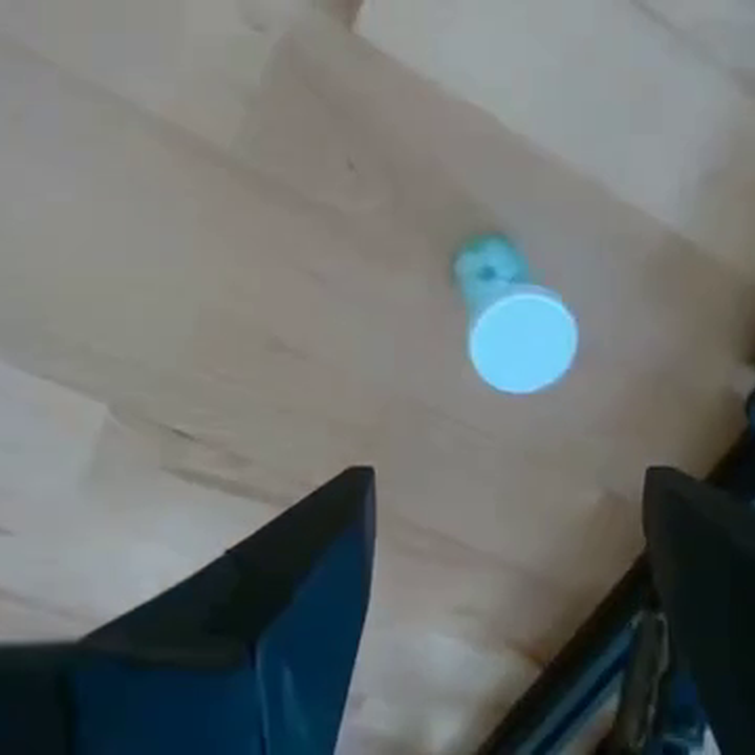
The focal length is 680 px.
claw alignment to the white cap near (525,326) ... right 0.5 centimeters, then up 0.9 centimeters
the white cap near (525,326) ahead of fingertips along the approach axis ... 5.6 centimeters
